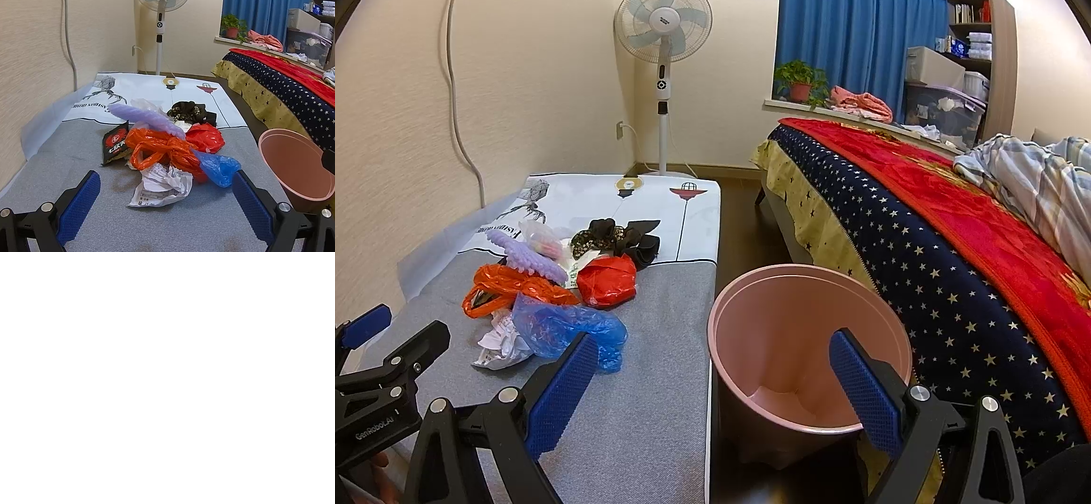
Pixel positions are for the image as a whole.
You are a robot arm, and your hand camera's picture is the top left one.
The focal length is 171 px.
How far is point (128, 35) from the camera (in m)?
1.055
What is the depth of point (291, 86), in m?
0.479
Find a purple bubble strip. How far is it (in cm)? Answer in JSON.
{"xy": [147, 118], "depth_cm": 27.2}
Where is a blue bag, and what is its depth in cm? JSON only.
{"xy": [218, 168], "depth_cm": 20.5}
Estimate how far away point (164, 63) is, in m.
1.602
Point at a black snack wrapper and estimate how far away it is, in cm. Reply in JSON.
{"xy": [115, 144], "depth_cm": 28.5}
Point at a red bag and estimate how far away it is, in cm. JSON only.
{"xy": [205, 137], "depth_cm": 31.8}
